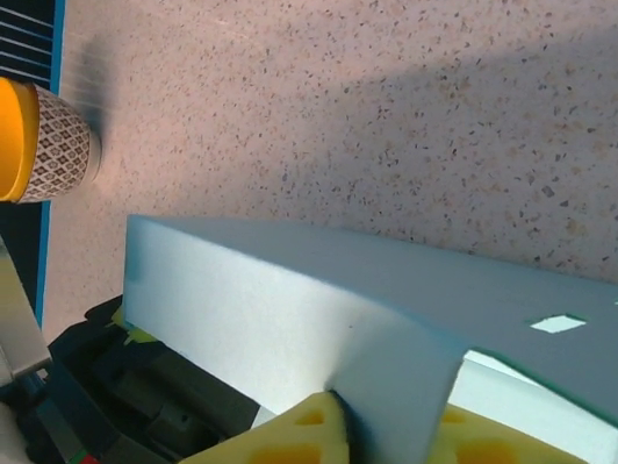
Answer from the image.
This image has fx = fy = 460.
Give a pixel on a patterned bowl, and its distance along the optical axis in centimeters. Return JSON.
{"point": [47, 143], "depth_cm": 40.1}
